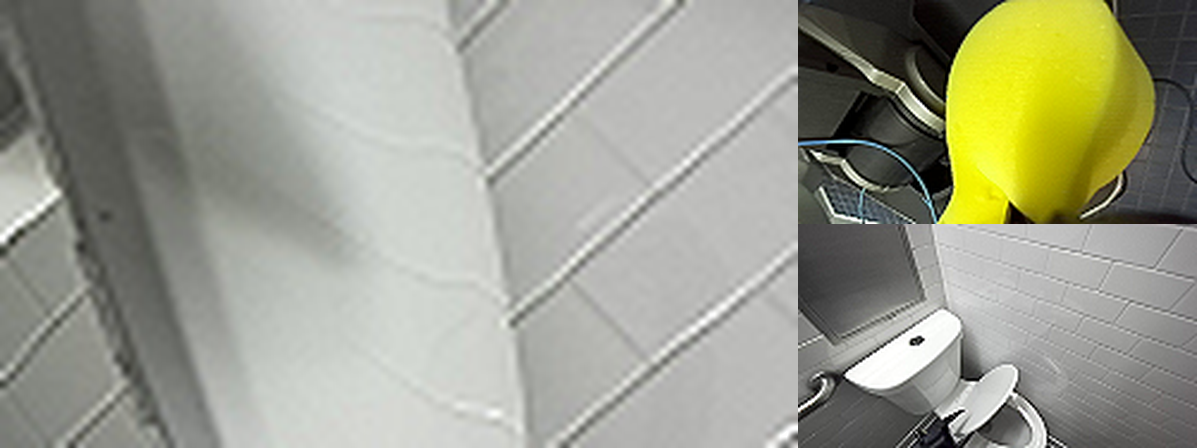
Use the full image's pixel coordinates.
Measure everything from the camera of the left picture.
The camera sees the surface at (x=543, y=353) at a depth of 454 millimeters.
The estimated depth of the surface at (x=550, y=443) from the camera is 453 millimeters.
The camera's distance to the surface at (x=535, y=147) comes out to 455 millimeters.
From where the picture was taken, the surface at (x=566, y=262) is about 451 millimeters away.
